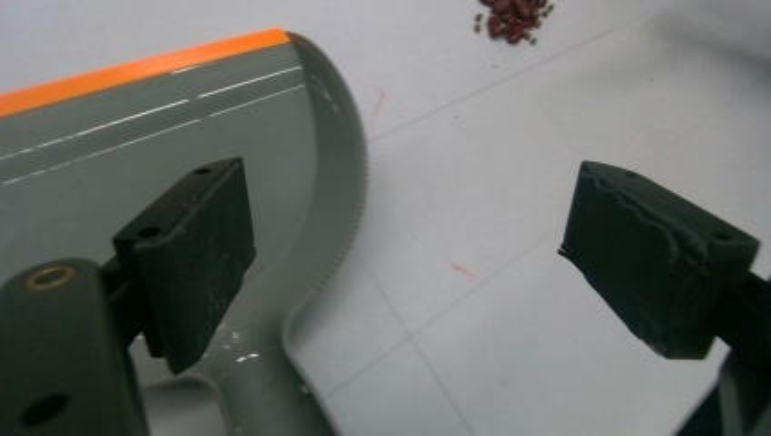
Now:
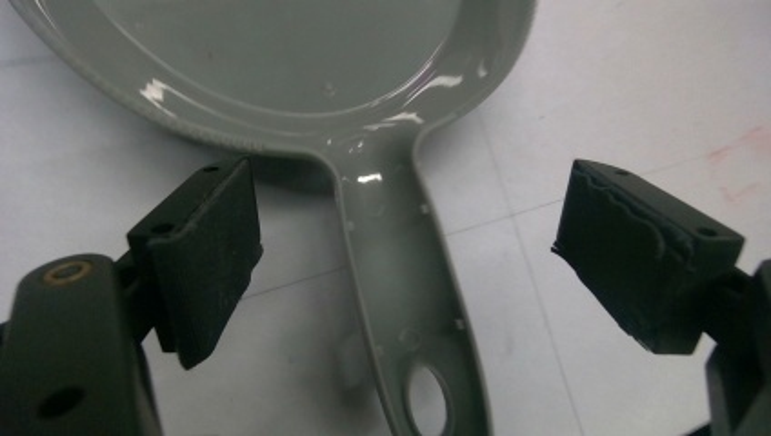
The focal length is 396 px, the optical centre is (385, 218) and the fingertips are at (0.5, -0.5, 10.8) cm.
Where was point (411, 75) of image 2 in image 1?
[283, 249]
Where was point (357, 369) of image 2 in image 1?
out of view
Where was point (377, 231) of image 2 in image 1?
[273, 418]
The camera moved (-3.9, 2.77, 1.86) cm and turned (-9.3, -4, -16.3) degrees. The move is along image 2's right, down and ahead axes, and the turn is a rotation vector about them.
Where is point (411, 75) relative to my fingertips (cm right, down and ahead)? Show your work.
Same point in image 1: (283, 249)
Lens distortion: small
With the camera's turn undone = (283, 249) rotated by (9.3, 4, 16.3) degrees = (316, 160)
Shift in x = 316 - 411 = -95 px
Pixels from centre = 316 - 385 = -69 px
Depth = (focal length * move right - pixels from centre * move ahead) / shift = (396 * (-3.9) - (-69) * 1.86) / (-95) = (-1544.4 - (-128.34)) / (-95) = -1416.06 / (-95) = 14.9 cm
Right of the camera = (x - centre x) * depth / focal length = (411 - 385) * 14.9 / 396 = 1.0 cm
Down from the camera = (y - centre y) * depth / focal length = (75 - 218) * 14.9 / 396 = -5.4 cm
Offset = (right, down, depth) - fingertips = (1.0, -5.4, 14.9) - (0.5, -0.5, 10.8) = (0.5, -4.9, 4.1) cm
Would closing now pinch that exact spot? no
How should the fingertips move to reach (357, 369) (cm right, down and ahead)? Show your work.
Same point in image 1: out of view, so can't triangulate
Estimated depth: about 13.5 cm
Right of the camera = (x - centre x) * depth / focal length = (357 - 385) * 13.5 / 396 = -1.0 cm
Down from the camera = (y - centre y) * depth / focal length = (369 - 218) * 13.5 / 396 = 5.1 cm
Offset = (right, down, depth) - fingertips = (-1.0, 5.1, 13.5) - (0.5, -0.5, 10.8) = (-1.5, 5.6, 2.7) cm
Would closing now pinch that exact spot? no
